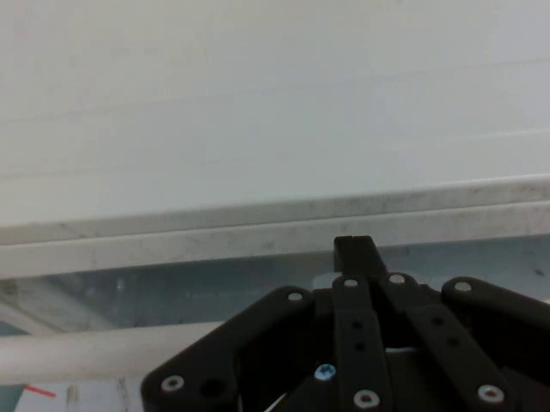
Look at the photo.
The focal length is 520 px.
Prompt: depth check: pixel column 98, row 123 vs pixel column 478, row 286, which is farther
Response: pixel column 98, row 123

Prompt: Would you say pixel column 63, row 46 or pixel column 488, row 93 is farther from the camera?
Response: pixel column 63, row 46

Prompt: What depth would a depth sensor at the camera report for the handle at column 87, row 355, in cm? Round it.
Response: 20 centimeters

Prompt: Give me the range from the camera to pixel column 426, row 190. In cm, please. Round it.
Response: 19 centimeters

